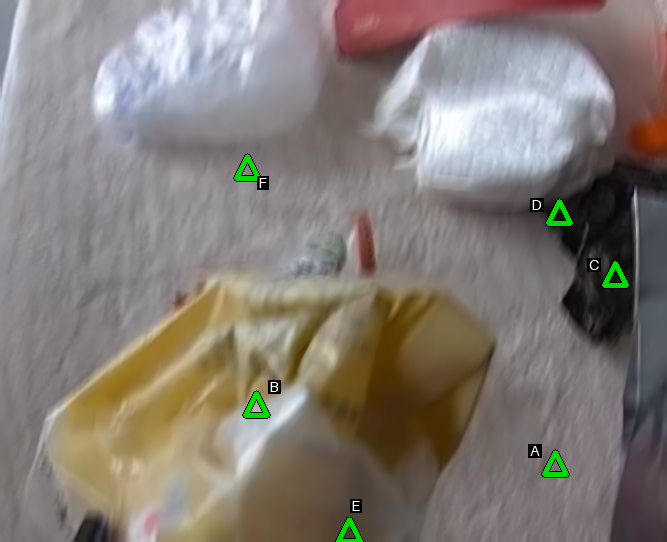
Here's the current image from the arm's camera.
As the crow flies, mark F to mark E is 0.240 m.
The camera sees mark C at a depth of 0.240 m.
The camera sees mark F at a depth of 0.295 m.
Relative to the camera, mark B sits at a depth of 0.078 m.
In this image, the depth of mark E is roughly 0.077 m.
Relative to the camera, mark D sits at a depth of 0.276 m.
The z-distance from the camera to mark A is 0.242 m.
